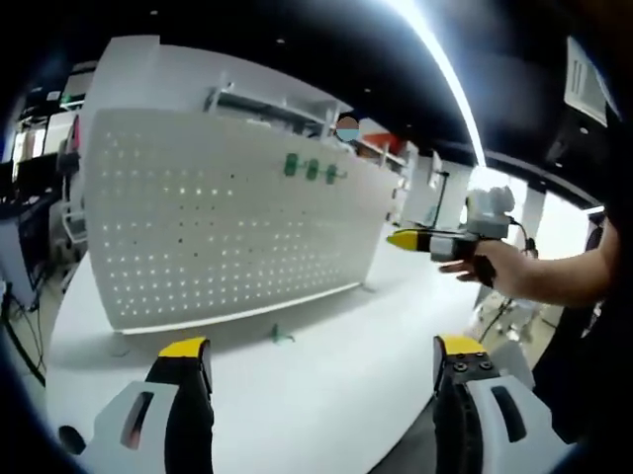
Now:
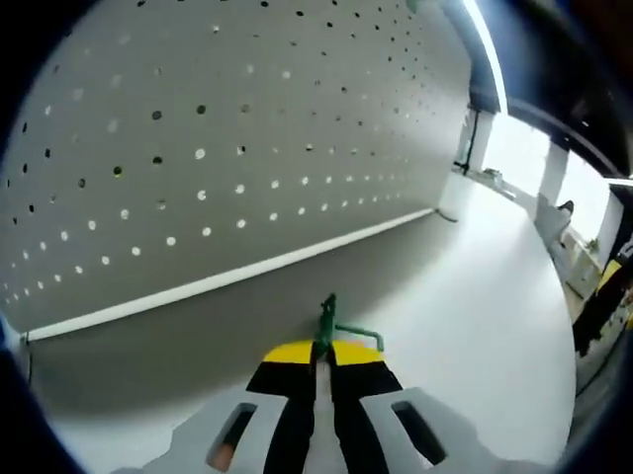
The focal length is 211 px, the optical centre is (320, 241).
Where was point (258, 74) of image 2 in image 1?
[254, 251]
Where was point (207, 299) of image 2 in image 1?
[232, 322]
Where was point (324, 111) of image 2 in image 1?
[278, 258]
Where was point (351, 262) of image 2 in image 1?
[291, 313]
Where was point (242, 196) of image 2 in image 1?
[248, 288]
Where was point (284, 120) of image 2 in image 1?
[263, 264]
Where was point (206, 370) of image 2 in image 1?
[233, 343]
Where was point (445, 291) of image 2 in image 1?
[333, 330]
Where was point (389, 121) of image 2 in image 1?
[311, 252]
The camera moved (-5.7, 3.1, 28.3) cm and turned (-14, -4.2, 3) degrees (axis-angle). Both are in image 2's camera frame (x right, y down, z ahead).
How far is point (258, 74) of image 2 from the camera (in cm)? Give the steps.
In image 1: (254, 251)
Lens distortion: too large to triangulate
Depth by eye ≈ 9.2 cm
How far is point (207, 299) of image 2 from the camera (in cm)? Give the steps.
In image 1: (232, 322)
Lens distortion: too large to triangulate
Depth by eye ≈ 13.9 cm
